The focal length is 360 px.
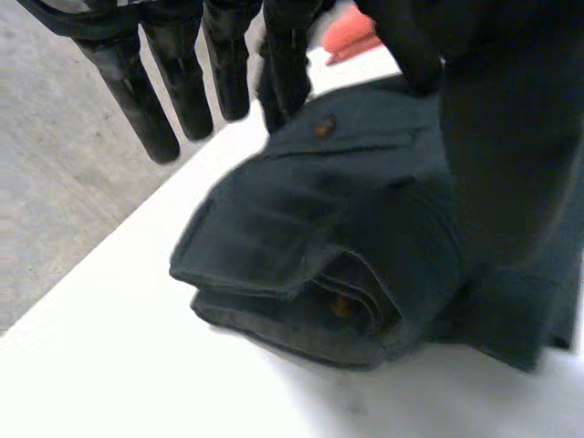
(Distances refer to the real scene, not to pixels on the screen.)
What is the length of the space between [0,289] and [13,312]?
4.7 cm

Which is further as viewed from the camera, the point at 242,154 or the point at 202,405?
the point at 242,154

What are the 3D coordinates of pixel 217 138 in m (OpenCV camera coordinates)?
(-0.167, -0.186, 0.794)

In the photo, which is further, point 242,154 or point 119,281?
point 242,154

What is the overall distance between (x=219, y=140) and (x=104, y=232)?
11.68 inches

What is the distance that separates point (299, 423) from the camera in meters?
0.196

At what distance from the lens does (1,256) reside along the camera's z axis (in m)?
0.615

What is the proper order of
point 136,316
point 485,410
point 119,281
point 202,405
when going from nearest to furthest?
point 485,410, point 202,405, point 136,316, point 119,281

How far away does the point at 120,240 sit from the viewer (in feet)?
2.037

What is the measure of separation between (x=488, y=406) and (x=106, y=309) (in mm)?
406

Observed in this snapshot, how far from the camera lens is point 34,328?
0.539 meters

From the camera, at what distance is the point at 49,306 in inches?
22.75

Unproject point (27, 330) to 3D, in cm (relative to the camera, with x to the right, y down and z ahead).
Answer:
(-40.8, 16.7, 54.6)

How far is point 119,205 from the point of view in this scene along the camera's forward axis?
2.372ft

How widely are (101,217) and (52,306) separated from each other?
0.644ft

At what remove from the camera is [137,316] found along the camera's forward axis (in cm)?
36.4

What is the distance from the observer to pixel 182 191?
0.624 metres
